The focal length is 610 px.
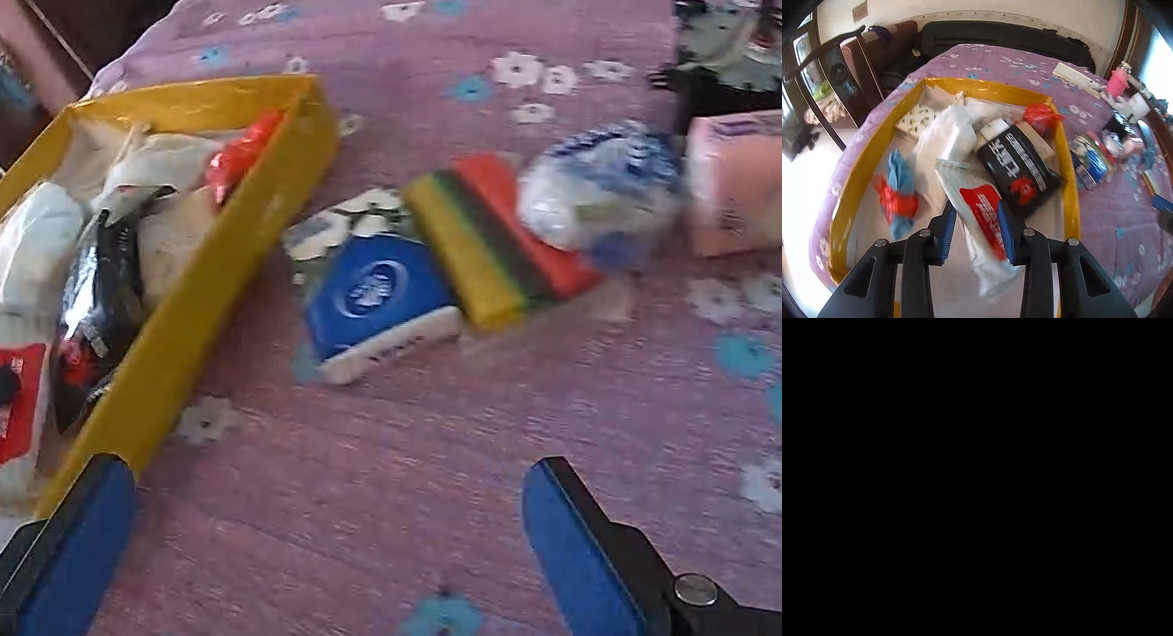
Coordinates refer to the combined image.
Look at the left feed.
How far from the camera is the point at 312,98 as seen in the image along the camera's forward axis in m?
0.289

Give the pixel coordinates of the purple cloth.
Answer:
(436,506)

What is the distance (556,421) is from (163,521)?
0.150 metres

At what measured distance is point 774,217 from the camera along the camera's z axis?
18.6 cm

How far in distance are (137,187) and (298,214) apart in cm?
9.3

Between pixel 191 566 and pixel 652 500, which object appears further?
pixel 191 566

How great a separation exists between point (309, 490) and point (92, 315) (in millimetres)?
122

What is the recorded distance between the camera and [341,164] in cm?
31.1

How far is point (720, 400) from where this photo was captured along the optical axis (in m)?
0.182

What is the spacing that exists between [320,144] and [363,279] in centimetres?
10.8

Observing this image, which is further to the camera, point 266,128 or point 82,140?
point 82,140

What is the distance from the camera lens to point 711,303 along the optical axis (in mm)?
203

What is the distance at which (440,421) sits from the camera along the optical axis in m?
0.210

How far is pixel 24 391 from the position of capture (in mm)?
240

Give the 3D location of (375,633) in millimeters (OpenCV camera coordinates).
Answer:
(-3, 98, 172)

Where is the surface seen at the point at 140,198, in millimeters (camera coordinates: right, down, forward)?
(-128, -61, 293)

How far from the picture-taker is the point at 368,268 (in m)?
0.227

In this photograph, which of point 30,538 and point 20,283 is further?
point 20,283
